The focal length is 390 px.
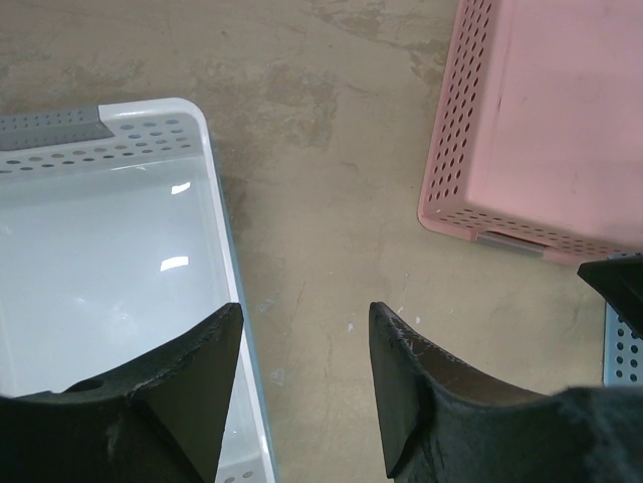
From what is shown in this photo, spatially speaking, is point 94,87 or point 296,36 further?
point 296,36

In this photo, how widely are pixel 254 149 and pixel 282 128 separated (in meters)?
0.035

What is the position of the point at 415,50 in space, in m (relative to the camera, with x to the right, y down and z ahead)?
(0.095, -0.208, 0.416)

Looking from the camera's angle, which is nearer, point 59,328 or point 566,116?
point 59,328

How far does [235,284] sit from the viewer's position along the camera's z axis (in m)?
0.259

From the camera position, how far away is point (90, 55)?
14.18 inches

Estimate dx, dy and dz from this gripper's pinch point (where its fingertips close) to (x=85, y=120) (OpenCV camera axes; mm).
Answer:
(-146, -104, 99)

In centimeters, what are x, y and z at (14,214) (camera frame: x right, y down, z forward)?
(-25.4, -2.5, 31.4)

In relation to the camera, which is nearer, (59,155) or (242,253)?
(59,155)

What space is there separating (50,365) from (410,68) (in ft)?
1.427

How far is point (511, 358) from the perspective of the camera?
418mm

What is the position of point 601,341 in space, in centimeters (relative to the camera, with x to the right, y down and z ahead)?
(31.1, 10.9, 43.7)

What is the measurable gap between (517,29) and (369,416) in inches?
15.24

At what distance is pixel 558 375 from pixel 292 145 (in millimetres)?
379

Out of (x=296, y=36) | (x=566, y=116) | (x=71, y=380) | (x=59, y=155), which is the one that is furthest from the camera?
(x=296, y=36)

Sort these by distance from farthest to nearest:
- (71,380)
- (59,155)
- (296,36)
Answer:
(296,36) > (71,380) > (59,155)

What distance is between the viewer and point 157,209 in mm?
343

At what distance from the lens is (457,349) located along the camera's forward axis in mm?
408

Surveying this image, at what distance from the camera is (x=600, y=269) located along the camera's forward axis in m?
0.314

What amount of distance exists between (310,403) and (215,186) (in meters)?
0.234

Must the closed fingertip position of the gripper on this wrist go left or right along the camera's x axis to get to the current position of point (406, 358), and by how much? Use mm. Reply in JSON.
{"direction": "right", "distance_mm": 27}

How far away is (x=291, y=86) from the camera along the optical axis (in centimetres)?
39.1

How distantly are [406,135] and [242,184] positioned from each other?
0.177 m

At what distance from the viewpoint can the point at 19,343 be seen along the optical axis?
12.12 inches

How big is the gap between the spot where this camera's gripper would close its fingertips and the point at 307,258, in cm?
23.8

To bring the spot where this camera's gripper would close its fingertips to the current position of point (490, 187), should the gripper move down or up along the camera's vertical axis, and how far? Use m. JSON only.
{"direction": "up", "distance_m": 0.073}

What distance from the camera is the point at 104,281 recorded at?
331 millimetres
